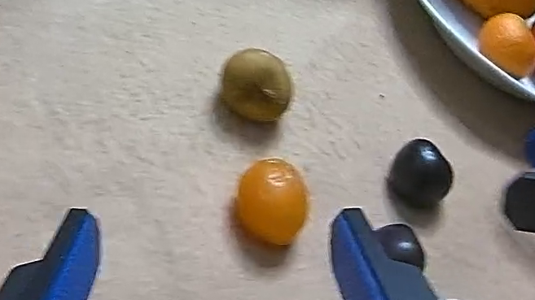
What is the distance between the camera and the tan cloth near [19, 54]? Roughly is fine.
=> 194 mm
Looking at the picture, what's the actual width of the small orange near [268, 201]? Roughly is fine.
=> 24 mm
